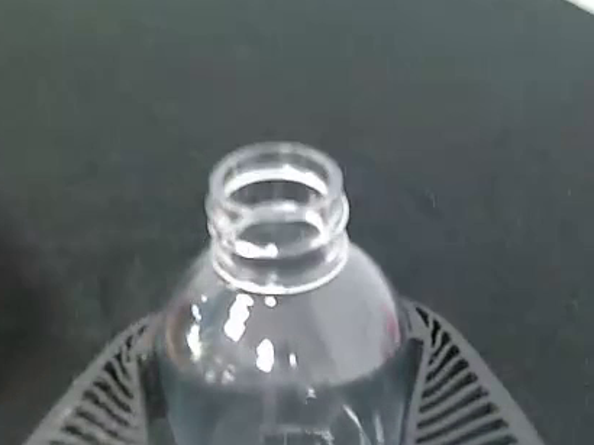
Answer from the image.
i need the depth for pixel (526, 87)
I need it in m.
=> 0.310m
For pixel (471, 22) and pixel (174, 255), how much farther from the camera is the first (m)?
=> 0.120m
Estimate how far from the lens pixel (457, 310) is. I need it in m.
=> 0.216m
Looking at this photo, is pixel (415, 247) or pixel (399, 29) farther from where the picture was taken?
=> pixel (399, 29)
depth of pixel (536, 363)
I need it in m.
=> 0.204m
